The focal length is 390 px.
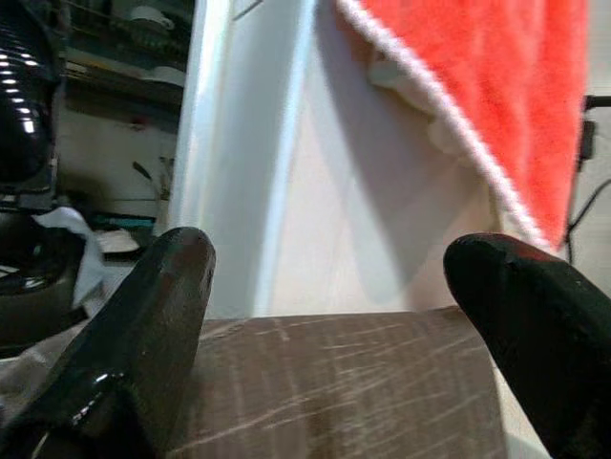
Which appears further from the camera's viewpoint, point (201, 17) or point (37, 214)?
point (37, 214)

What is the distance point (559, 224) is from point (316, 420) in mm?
195

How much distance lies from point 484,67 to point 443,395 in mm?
229

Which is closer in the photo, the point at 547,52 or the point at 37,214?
the point at 547,52

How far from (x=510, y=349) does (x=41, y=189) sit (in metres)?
0.745

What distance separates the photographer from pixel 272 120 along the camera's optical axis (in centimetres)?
27.3

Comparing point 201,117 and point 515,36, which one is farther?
point 201,117

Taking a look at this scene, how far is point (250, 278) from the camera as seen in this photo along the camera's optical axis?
0.267m

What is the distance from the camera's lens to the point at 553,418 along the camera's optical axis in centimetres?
6.8

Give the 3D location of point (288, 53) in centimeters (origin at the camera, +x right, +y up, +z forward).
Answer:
(-1.2, 11.9, 26.6)

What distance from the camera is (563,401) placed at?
0.213 feet

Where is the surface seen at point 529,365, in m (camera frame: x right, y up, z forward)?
(0.043, -0.027, 0.073)

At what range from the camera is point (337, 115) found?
0.922ft

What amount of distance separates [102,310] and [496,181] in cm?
22.8

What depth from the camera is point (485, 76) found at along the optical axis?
0.226 metres

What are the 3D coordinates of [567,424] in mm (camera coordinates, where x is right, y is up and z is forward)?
(44, -33, 65)

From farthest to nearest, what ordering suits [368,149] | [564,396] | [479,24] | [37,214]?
[37,214], [368,149], [479,24], [564,396]

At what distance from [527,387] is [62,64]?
0.786 meters

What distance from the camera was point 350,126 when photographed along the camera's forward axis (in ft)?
0.945

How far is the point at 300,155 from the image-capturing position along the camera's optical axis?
0.901 feet

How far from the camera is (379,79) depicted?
0.278m

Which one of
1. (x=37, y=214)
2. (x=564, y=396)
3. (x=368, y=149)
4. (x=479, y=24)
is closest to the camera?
(x=564, y=396)

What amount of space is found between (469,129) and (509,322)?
17.6 cm
